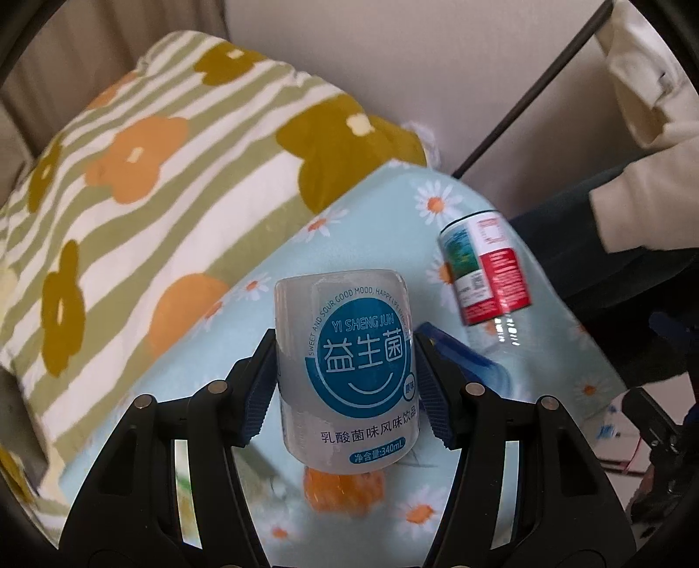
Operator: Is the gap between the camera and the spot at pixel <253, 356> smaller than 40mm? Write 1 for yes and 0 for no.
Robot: 0
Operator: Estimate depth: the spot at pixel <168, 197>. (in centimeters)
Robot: 43cm
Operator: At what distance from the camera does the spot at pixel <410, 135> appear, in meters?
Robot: 0.41m
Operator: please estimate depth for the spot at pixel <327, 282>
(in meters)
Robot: 0.09m
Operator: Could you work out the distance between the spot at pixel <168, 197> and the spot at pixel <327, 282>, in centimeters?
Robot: 51cm
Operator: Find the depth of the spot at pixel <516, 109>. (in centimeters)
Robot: 29cm
